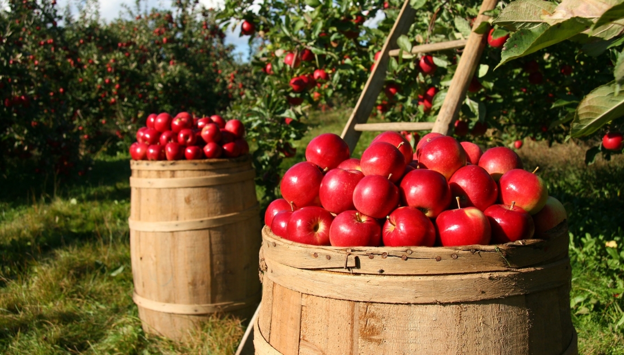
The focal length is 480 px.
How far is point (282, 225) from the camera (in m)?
1.47
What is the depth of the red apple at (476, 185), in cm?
135.8
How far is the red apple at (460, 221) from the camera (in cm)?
121.0
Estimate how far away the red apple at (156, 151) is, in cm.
273.2
